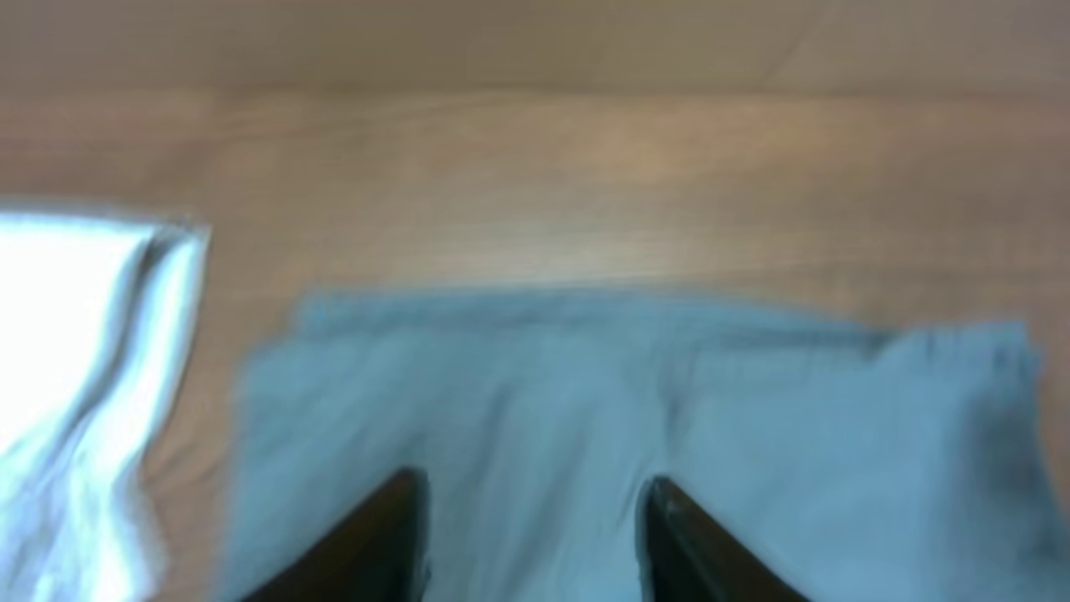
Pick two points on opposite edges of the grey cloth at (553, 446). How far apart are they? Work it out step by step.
Actual span ≈ 55.0 cm
Edge pixels: (236, 446), (1037, 446)
Span in pixels = 1037 - 236 = 801 px
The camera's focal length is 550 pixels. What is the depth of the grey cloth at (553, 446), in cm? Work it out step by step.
Depth = focal length · actual span / span in pixels = 550 · 55.0 / 801 = 37.8 cm
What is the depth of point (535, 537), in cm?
33.1
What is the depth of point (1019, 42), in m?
0.409
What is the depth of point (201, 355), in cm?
33.7
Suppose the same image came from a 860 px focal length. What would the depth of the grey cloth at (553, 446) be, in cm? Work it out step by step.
Depth = focal length · actual span / span in pixels = 860 · 55.0 / 801 = 59.1 cm
